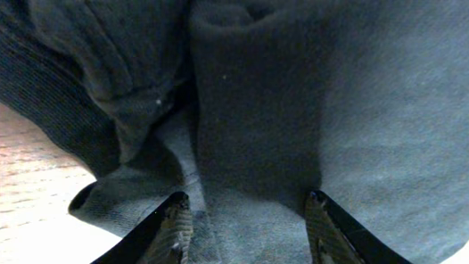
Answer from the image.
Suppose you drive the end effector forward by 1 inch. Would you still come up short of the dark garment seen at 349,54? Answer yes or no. No
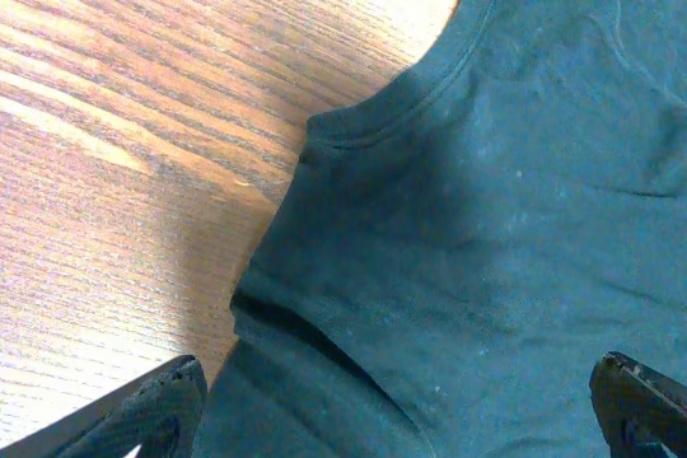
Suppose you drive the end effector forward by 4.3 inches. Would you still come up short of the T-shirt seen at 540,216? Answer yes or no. Yes
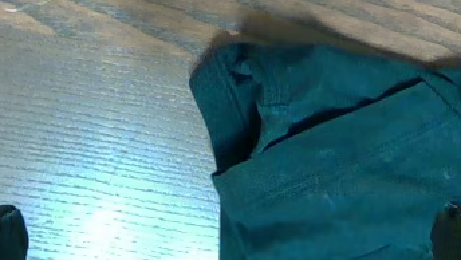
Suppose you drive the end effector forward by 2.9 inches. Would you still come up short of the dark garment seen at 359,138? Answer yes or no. Yes
